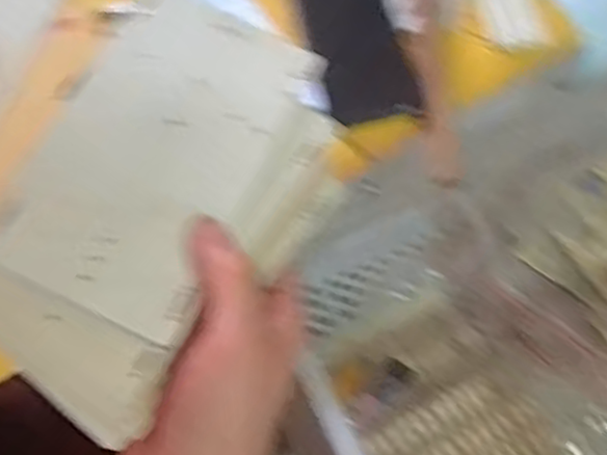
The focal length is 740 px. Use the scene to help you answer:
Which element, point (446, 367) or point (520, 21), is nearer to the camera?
point (520, 21)

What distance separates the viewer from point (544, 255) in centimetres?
87.6

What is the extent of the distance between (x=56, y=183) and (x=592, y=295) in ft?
2.313

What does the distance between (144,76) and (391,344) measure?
60.3 centimetres

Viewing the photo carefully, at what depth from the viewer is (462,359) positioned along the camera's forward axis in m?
0.874

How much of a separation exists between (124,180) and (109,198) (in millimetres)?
11

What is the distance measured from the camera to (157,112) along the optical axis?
355 millimetres

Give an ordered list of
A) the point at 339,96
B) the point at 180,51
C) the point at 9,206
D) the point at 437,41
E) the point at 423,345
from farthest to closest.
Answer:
the point at 423,345 > the point at 339,96 > the point at 437,41 > the point at 180,51 > the point at 9,206

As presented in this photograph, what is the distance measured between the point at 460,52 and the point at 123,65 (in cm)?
31.1

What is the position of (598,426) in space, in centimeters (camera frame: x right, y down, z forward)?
(33.9, 22.9, 86.5)

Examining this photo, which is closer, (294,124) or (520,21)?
(294,124)

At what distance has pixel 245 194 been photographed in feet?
1.168

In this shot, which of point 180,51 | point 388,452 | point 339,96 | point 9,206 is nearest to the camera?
point 9,206

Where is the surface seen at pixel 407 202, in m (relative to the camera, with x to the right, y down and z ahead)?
(0.130, -0.032, 0.923)

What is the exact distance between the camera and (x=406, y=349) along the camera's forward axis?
2.912 ft

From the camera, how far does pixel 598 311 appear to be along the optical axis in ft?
2.838

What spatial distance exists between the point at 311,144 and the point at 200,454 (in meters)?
0.155

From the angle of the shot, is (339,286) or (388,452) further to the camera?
(339,286)

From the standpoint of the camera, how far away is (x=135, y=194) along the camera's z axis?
342mm

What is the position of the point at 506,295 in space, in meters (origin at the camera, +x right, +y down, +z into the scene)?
(0.240, 0.080, 0.880)

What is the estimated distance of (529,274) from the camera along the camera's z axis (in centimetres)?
87.8

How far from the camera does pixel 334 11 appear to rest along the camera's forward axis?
2.141 feet

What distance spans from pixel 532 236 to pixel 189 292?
2.084 ft
